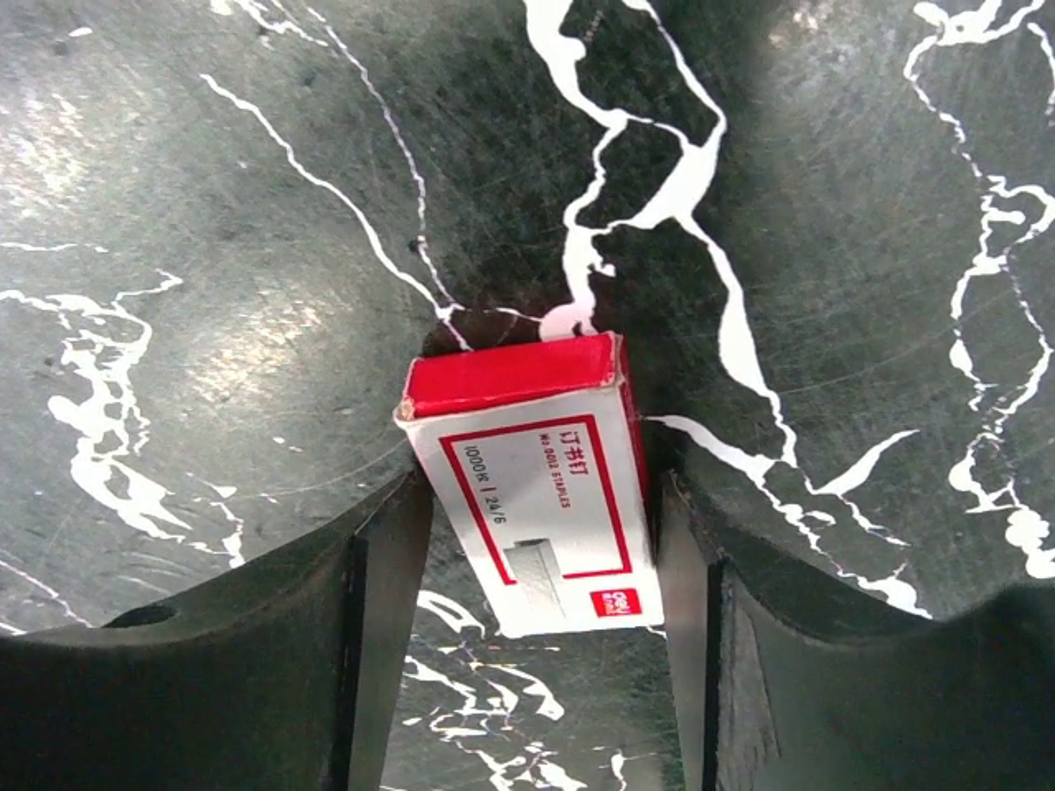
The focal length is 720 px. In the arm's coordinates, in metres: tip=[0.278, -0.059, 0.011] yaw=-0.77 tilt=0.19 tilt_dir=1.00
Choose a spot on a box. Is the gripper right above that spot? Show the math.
Box: pixel (513, 412)
Where the gripper would land: (537, 487)
Offset right in the image ≈ -0.002 m
Offset up in the image ≈ 0.031 m
Image right, in the arm's axes = (cos(yaw), sin(yaw)) = (cos(-0.77), sin(-0.77)) = (0.718, -0.696)
Image up, in the arm's axes = (-sin(yaw), cos(yaw)) = (0.696, 0.718)
Move = offset right × image right + offset up × image up = -0.002 × (0.718, -0.696) + 0.031 × (0.696, 0.718) = (0.020, 0.024) m
New position = tip + move = (0.278, -0.059) + (0.020, 0.024) = (0.298, -0.035) m
Length of the move = √(0.020² + 0.024²) = 0.031 m
Lined up (within 0.02 m)? 0.031 ≥ 0.02, so no
